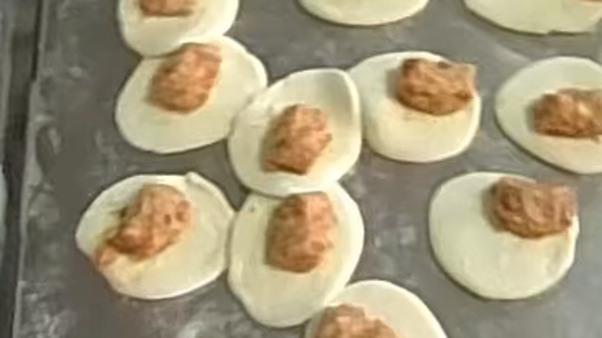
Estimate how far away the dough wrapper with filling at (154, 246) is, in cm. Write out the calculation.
Edge pixels: (75, 238), (229, 238)
Physical size ≈ 9.6 cm
Apparent size = 229 - 75 = 154 px
Focal length ≈ 1030 px
Depth = focal length × physical size / apparent size = 1030 × 9.6 / 154 = 64.2 cm
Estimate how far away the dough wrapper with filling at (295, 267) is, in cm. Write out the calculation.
Edge pixels: (294, 195), (294, 328)
Physical size ≈ 8.3 cm
Apparent size = 328 - 195 = 133 px
Depth = focal length × physical size / apparent size = 1030 × 8.3 / 133 = 64.3 cm
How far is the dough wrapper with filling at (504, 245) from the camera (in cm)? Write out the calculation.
Edge pixels: (428, 231), (579, 231)
Physical size ≈ 9.6 cm
Apparent size = 579 - 428 = 151 px
Depth = focal length × physical size / apparent size = 1030 × 9.6 / 151 = 65.5 cm
